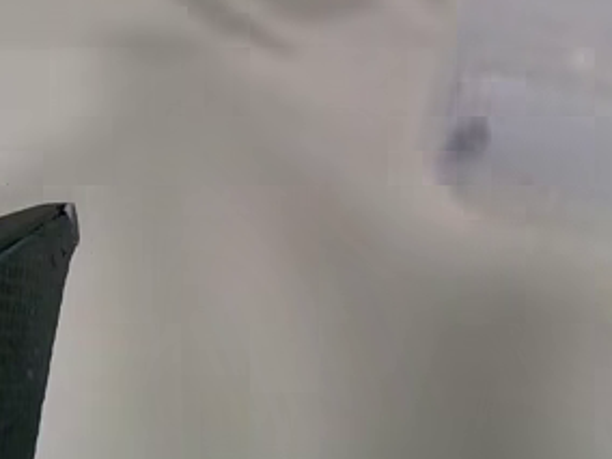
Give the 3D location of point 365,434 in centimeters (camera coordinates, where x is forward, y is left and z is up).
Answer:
(23.4, -1.5, -5.4)

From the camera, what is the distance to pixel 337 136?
0.32 metres

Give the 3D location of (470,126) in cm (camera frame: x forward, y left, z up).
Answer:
(33.5, -6.5, 4.2)

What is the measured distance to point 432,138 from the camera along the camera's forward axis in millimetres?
328

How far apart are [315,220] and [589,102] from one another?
0.457ft

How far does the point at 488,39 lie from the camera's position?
0.38 meters

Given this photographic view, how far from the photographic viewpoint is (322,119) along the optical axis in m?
0.33

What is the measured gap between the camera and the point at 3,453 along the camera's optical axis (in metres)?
0.08

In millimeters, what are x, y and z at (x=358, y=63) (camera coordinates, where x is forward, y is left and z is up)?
(360, -22, 72)

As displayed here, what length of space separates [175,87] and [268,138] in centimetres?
4.7

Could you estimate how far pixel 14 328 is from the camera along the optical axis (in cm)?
8.2

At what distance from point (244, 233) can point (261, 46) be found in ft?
0.37

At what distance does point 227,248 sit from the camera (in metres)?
0.28

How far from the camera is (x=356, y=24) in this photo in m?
0.38

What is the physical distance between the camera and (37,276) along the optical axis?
0.285ft
